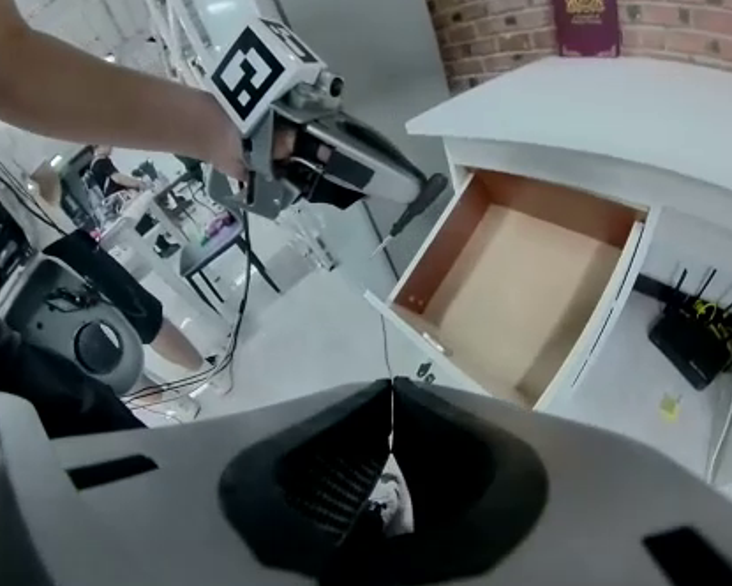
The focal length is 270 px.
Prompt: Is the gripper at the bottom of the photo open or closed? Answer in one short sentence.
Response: The gripper looks closed, with its finger tips meeting.

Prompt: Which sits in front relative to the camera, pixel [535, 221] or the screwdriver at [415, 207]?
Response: The screwdriver at [415, 207].

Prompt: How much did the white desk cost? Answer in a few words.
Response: Can't tell from the photo.

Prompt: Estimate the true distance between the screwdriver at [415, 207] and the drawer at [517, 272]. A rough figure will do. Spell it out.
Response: Twelve inches.

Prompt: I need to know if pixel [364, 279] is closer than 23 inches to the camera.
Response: No.

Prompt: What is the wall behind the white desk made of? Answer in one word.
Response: Brick

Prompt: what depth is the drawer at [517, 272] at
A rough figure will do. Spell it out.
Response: Sixteen inches.

